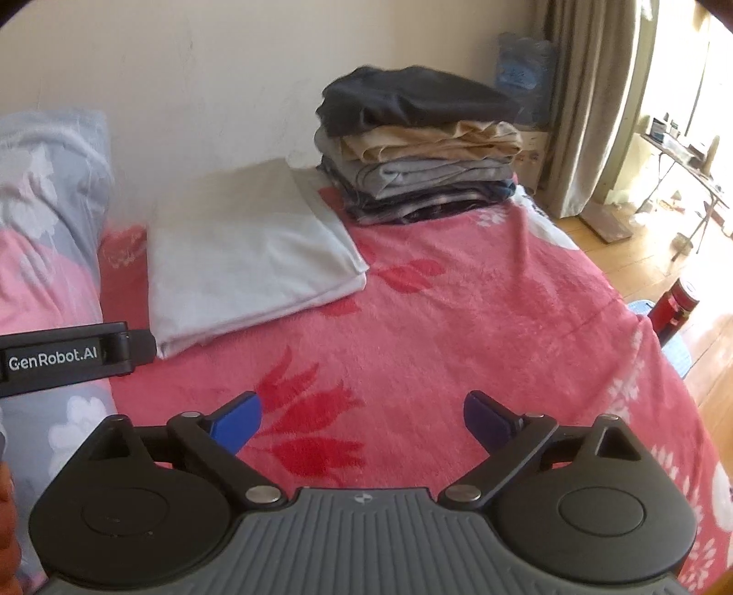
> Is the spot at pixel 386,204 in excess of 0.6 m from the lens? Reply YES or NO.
NO
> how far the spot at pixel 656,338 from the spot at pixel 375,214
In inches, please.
Around 16.8 in.
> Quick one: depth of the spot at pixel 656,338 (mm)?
Maybe 330 mm.
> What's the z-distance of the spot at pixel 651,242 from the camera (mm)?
Maybe 1262 mm.
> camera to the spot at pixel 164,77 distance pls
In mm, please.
About 776 mm.
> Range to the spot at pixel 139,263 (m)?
It's about 0.447 m away.
